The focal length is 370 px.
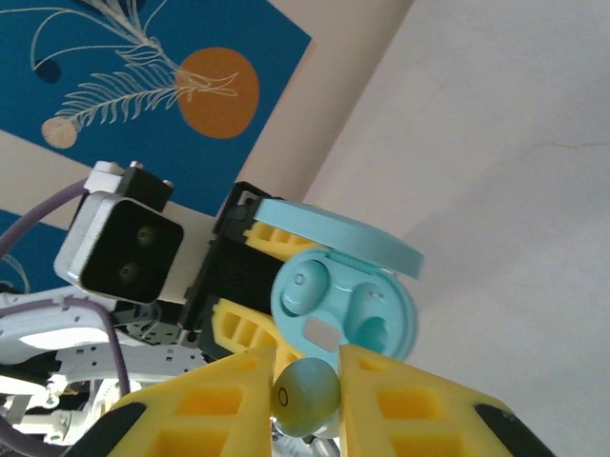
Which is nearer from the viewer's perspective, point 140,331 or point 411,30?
point 140,331

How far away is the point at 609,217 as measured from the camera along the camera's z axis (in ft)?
1.15

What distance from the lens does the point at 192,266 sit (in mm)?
207

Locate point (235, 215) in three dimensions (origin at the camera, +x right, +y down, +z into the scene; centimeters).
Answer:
(-3.5, -0.6, 20.0)

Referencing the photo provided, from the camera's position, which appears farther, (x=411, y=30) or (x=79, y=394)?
(x=79, y=394)

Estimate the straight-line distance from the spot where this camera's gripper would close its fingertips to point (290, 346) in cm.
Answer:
5.3

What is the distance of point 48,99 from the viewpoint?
1.931 ft

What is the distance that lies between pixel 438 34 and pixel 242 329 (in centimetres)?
66.3

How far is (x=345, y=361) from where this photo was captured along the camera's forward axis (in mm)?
80

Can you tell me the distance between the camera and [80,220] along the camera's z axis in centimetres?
16.2

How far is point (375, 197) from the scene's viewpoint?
2.016 ft

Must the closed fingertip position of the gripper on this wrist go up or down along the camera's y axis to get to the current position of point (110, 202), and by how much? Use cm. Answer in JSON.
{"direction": "up", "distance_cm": 4.5}

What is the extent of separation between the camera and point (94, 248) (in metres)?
0.15

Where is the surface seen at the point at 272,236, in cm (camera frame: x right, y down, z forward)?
(-1.4, 0.5, 17.7)

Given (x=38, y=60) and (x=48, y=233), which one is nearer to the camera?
(x=38, y=60)

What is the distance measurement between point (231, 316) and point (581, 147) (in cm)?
41.7

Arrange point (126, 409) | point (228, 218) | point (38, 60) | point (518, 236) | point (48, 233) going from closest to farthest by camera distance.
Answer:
1. point (126, 409)
2. point (228, 218)
3. point (518, 236)
4. point (38, 60)
5. point (48, 233)

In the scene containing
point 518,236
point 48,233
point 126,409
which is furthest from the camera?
point 48,233

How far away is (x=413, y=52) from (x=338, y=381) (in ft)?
2.36

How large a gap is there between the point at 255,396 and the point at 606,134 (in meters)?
0.46

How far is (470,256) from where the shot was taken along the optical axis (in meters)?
0.45

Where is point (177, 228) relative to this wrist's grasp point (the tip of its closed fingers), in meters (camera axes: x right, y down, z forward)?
(-0.064, -0.033, 0.092)

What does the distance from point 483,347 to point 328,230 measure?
342 mm

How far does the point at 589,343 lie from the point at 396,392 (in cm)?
35.6

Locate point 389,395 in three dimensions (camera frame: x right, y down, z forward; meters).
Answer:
(0.016, 0.032, 0.070)

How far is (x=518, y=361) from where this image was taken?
0.36m

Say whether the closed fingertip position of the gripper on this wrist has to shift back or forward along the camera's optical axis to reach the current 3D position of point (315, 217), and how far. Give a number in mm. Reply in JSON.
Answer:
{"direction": "forward", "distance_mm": 47}
